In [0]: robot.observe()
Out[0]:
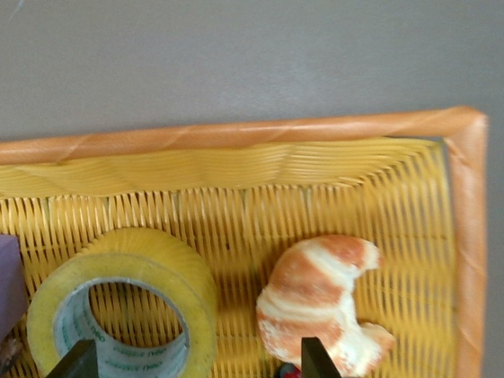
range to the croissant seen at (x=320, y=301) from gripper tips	77 millimetres
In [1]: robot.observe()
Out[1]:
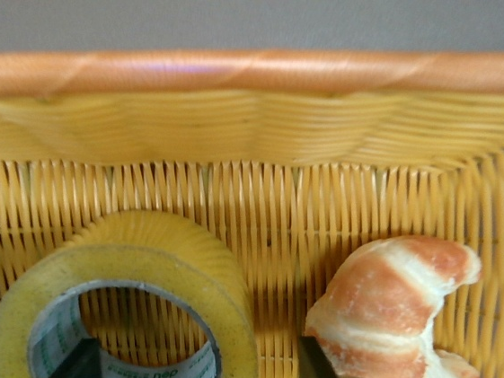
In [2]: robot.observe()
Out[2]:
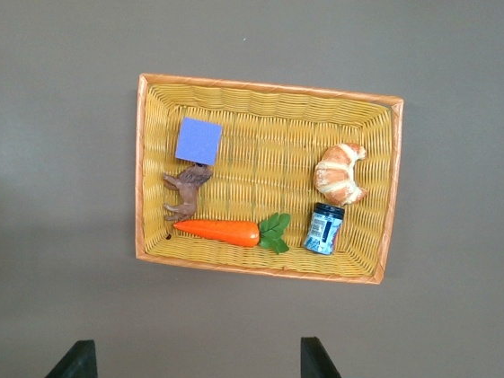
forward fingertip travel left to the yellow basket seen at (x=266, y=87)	363 millimetres
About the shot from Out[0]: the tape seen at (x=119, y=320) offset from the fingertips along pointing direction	90 millimetres
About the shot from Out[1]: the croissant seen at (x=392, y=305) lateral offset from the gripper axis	81 millimetres right
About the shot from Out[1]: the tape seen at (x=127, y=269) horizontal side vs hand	left
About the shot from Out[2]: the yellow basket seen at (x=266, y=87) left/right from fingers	77 millimetres right
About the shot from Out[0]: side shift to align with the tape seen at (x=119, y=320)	65 millimetres left
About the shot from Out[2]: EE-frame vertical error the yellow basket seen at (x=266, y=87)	206 millimetres up
